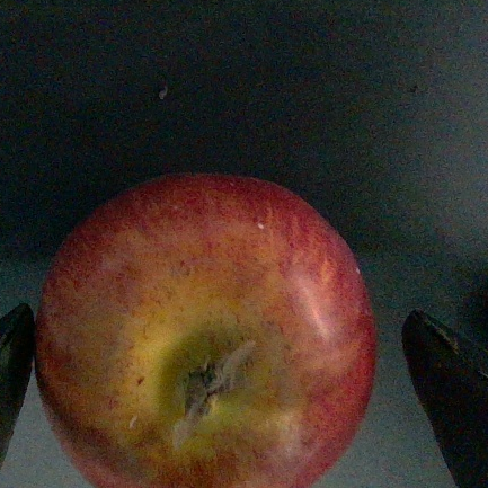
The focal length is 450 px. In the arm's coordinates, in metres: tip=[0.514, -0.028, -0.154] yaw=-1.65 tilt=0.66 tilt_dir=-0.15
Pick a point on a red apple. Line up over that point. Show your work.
Red apple: at (203, 330)
Going straight down, the gripper lands at: (217, 323)
Error right in the picture ≈ -0.006 m
Error up in the picture ≈ 0.002 m
Picture right, in the arm's axes = (cos(yaw), sin(yaw)) = (cos(-1.65), sin(-1.65)) = (-0.079, -0.997)
Picture up, in the arm's axes = (-sin(yaw), cos(yaw)) = (0.997, -0.079)
Move = error right × picture right + error up × picture up = -0.006 × (-0.079, -0.997) + 0.002 × (0.997, -0.079) = (0.002, 0.006) m
New position = tip + move = (0.514, -0.028) + (0.002, 0.006) = (0.516, -0.022) m
Distance to move = √(0.002² + 0.006²) = 0.006 m
Lined up to begin with (within 0.02 m)? 0.006 < 0.02, so yes
